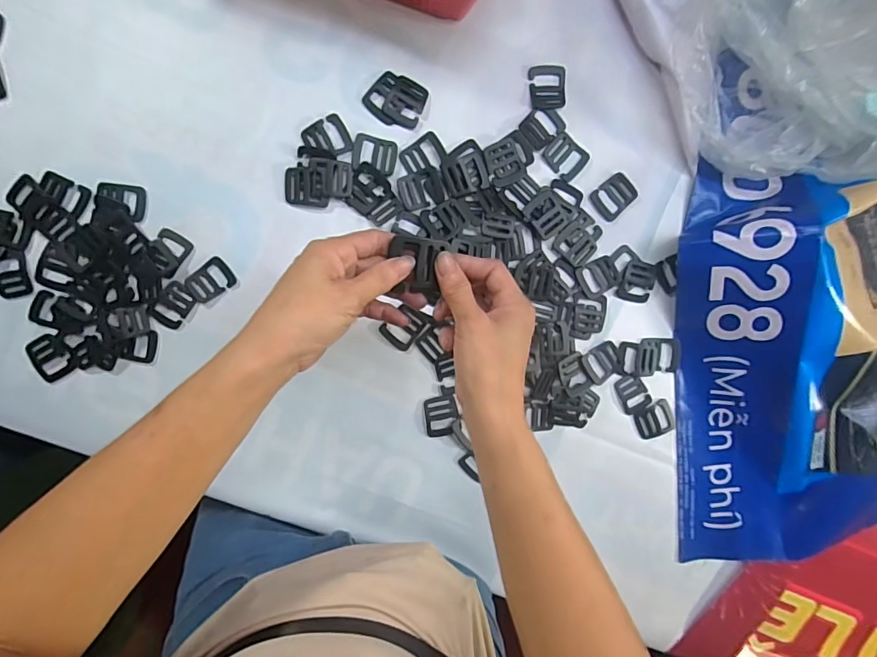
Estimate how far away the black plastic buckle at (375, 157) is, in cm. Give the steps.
Endpoints: (353, 148), (396, 160)
Physical size ≈ 4.4 cm
Size in pixels = √((396 − 353)² + (160 − 148)²) = 45 px
Focal length ≈ 460 px
Distance from the camera = focal length × physical size / size in pixels = 460 × 4.4 / 45 = 45.0 cm
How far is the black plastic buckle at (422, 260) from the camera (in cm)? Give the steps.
Endpoints: (390, 240), (447, 250)
Physical size ≈ 4.1 cm
Size in pixels = √((447 − 390)² + (250 − 240)²) = 58 px
Distance from the camera = focal length × physical size / size in pixels = 460 × 4.1 / 58 = 32.5 cm
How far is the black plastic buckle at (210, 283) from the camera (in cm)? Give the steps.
Endpoints: (191, 297), (228, 266)
Physical size ≈ 4.8 cm
Size in pixels = √((228 − 191)² + (297 − 266)²) = 48 px
Distance from the camera = focal length × physical size / size in pixels = 460 × 4.8 / 48 = 46.0 cm
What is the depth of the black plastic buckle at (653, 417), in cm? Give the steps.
Endpoints: (635, 427), (672, 412)
Physical size ≈ 4.6 cm
Size in pixels = √((672 − 635)² + (427 − 412)²) = 40 px
Distance from the camera = focal length × physical size / size in pixels = 460 × 4.6 / 40 = 52.9 cm
